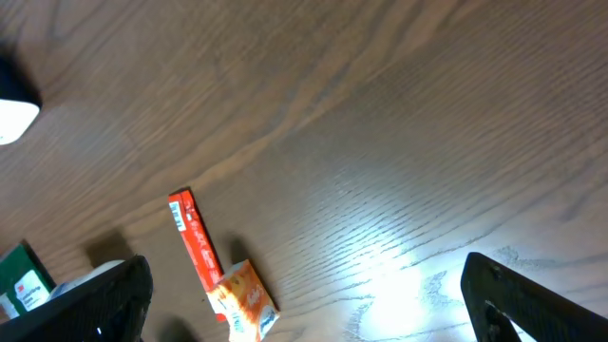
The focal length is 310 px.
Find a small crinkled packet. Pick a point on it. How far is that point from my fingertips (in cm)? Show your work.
Where the fingertips would meet: pixel (300, 282), depth ~ 9.5 cm
Small crinkled packet: pixel (239, 295), depth ~ 29.8 cm
Ahead = object depth - fingertip depth = 29.8 - 9.5 = 20.3 cm
Right of the fingertips ~ -5.9 cm
Down from the fingertips ~ 8.7 cm
Straight-line distance = sqrt(ahead**2 + right**2 + down**2) = sqrt(20.3**2 + (-5.9)**2 + 8.7**2) = 22.9 cm
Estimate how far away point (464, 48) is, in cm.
23.5
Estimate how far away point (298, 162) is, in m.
0.295
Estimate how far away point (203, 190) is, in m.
0.334
